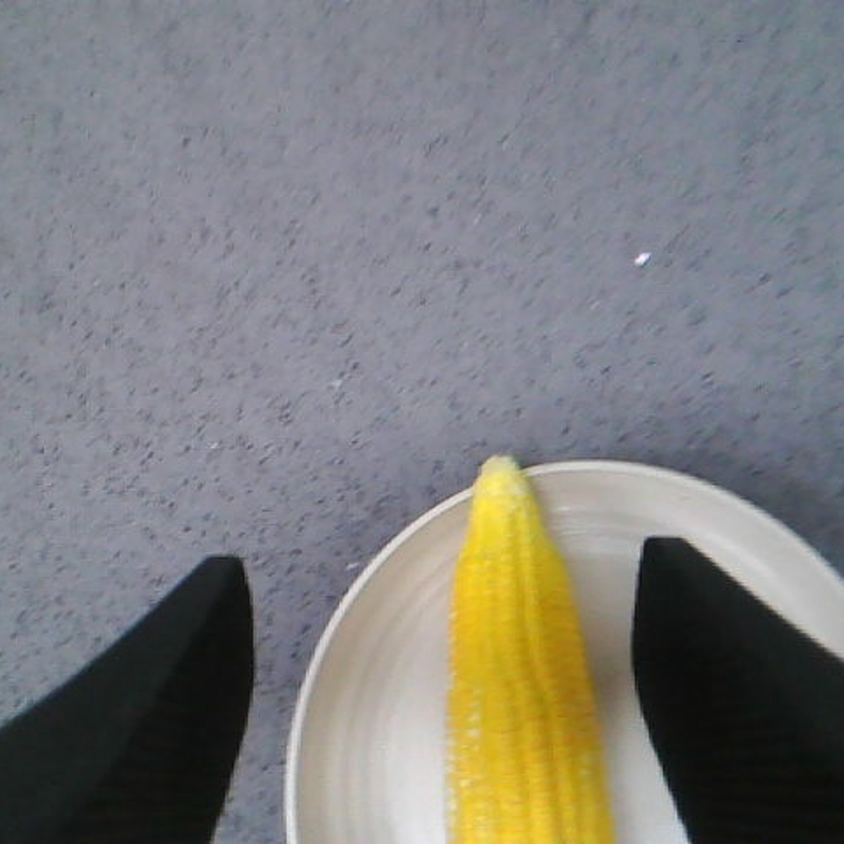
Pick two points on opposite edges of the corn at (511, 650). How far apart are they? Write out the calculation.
Physical span ≈ 4.2 cm
Edge pixels: (451, 650), (584, 650)
Apparent span = 584 − 451 = 133 px
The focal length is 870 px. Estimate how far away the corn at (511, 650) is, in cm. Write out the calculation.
Distance = focal length × physical span ÷ apparent span = 870 × 4.2 ÷ 133 = 27.5 cm
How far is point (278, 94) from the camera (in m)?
0.423
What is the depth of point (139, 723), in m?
0.078
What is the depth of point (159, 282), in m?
0.395
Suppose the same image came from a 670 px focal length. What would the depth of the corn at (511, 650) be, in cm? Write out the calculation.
Distance = focal length × physical span ÷ apparent span = 670 × 4.2 ÷ 133 = 21.2 cm
